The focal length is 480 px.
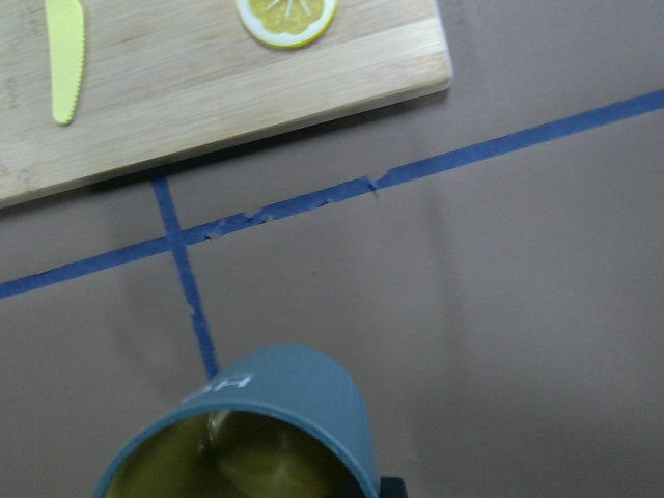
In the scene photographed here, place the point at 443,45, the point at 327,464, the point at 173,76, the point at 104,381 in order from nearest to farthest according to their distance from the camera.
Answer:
the point at 327,464, the point at 443,45, the point at 173,76, the point at 104,381

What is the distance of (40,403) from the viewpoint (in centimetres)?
31.6

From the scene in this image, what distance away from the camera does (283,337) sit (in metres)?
0.294

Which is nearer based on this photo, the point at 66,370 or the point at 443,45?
the point at 443,45

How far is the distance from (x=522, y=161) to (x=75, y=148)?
0.265m

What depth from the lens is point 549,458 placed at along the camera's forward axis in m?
0.275

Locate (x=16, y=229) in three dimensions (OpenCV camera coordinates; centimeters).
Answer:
(-20.8, -1.2, 31.3)

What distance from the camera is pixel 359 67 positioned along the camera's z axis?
267mm

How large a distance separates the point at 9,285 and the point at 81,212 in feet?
0.235

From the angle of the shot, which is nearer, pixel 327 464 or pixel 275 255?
pixel 327 464

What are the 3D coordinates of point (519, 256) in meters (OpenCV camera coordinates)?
(0.106, 0.005, 0.274)

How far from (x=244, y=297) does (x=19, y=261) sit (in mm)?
154

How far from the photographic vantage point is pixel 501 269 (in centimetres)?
27.5

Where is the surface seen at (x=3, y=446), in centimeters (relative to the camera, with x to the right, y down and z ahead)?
(-22.2, 13.4, 32.0)

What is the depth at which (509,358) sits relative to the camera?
0.276 m

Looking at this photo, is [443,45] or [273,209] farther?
[273,209]

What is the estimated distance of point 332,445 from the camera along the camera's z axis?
141mm

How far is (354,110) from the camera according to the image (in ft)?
0.905

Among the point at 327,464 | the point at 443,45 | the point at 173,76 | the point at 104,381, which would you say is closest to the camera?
the point at 327,464

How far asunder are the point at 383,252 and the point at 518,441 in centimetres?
13.4

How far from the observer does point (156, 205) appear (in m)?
0.301

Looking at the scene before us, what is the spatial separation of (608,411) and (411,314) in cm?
12.2

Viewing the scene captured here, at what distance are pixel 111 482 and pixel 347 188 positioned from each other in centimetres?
19.2
